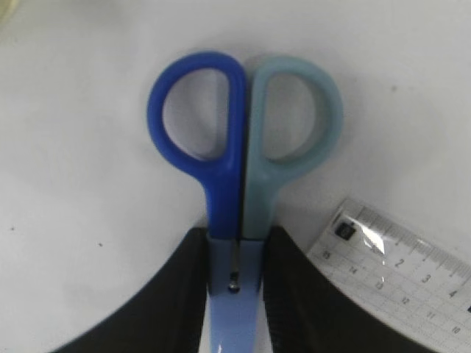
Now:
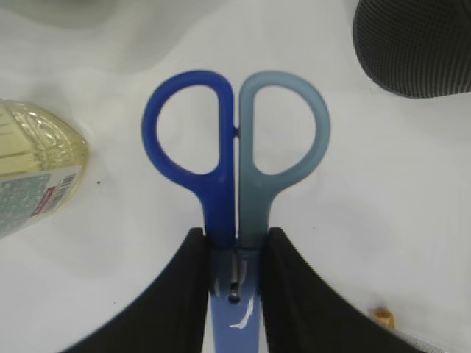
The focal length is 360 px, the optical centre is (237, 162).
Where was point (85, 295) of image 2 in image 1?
[51, 221]
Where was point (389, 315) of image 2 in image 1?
out of view
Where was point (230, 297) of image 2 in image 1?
moved
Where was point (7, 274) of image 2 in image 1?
out of view
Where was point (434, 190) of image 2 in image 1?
out of view
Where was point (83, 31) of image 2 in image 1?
out of view
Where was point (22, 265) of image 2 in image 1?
out of view
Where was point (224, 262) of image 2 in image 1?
moved
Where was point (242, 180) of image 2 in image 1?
moved
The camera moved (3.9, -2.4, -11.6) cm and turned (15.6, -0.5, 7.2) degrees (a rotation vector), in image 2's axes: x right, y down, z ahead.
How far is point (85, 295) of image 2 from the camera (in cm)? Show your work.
Match in image 1: (51, 221)
Lens distortion: small
Without the rotation = (51, 221) rotated by (-15.6, 0.5, -7.2) degrees = (53, 354)
Parallax in y = 354 - 295 = 59 px
Pixels from centre = 354 - 162 = 192 px
Depth = (focal length × move down - pixels from centre × move ahead) / parallax = (360 × (-2.4) - 192 × (-11.6)) / 59 = (-864 - (-2227.2)) / 59 = 1363.2 / 59 = 23.1 cm
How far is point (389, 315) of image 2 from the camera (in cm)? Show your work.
Match in image 1: out of view, so can't triangulate
Estimated depth ≈ 21.7 cm
